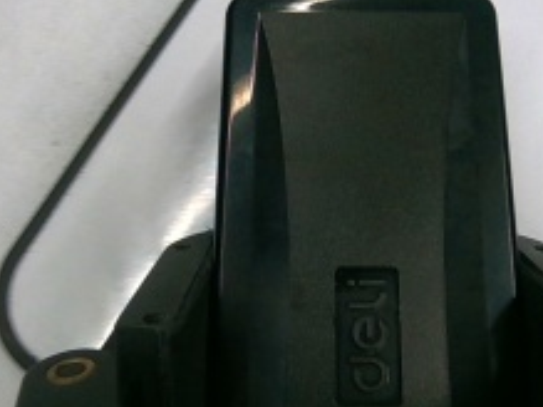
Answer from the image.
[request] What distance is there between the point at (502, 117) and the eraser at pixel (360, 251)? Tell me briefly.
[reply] Approximately 3.1 centimeters.
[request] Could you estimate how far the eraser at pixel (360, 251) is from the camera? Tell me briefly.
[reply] About 7.6 centimeters.
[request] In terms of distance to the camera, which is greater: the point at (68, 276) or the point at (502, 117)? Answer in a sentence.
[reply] My answer is the point at (68, 276).
